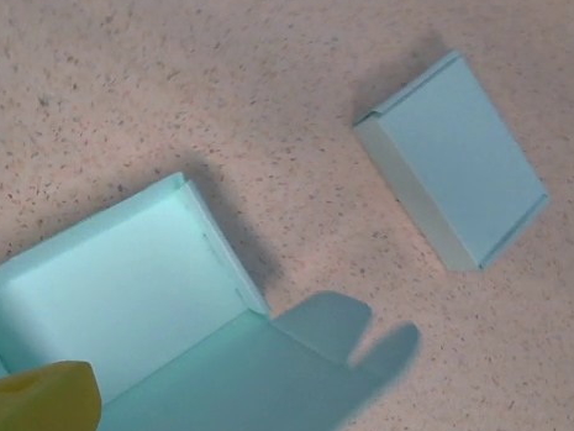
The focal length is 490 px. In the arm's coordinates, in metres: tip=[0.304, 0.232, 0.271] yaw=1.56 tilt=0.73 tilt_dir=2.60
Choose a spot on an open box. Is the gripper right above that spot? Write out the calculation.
Open box: at (106, 288)
Where the gripper would land: (179, 313)
Gap right in the image: about -0.046 m
Gap up in the image: about 0.018 m
Image right, in the arm's axes = (cos(yaw), sin(yaw)) = (cos(1.56), sin(1.56)) = (0.011, 1.000)
Image up, in the arm's axes = (-sin(yaw), cos(yaw)) = (-1.000, 0.011)
Move = gap right * image right + gap up * image up = -0.046 * (0.011, 1.000) + 0.018 * (-1.000, 0.011) = (-0.019, -0.046) m
Goal = tip + move = (0.304, 0.232) + (-0.019, -0.046) = (0.285, 0.186) m
Length of the move = sqrt((-0.019)^2 + (-0.046)^2) = 0.050 m
Lined up (within 0.02 m)? 0.050 >= 0.02, so no
